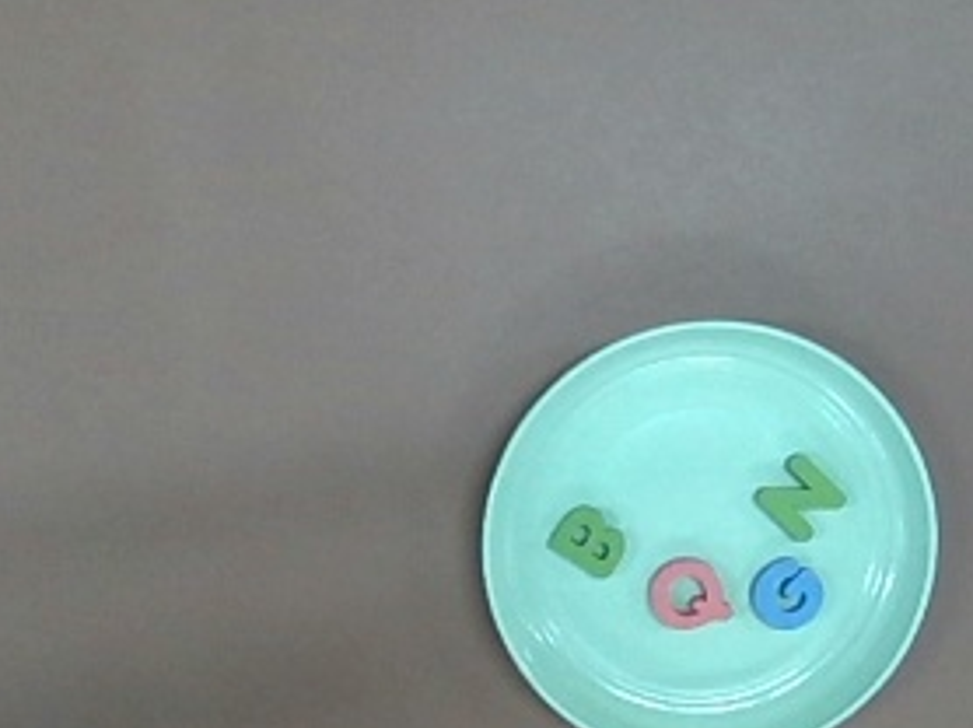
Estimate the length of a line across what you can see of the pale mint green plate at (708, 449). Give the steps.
Actual size ≈ 19.7 cm
Opposite edges: (484, 544), (936, 544)
Size in the image = 936 - 484 = 452 px
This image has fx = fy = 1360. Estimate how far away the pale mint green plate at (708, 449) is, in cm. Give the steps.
Depth = focal length × actual size / size in the image = 1360 × 19.7 / 452 = 59.3 cm
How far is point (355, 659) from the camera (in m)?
0.63
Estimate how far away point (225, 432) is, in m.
0.62
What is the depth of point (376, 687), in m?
0.63
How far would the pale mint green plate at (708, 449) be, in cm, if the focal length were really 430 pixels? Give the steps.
Depth = focal length × actual size / size in the image = 430 × 19.7 / 452 = 18.7 cm
